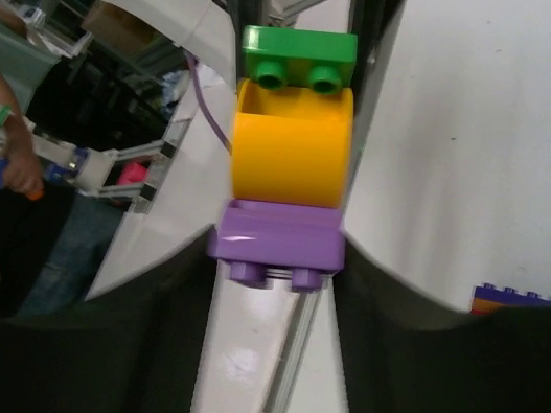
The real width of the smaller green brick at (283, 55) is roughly 0.6in.
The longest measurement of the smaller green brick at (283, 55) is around 1.2in.
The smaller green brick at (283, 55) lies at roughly 4.5in from the camera.
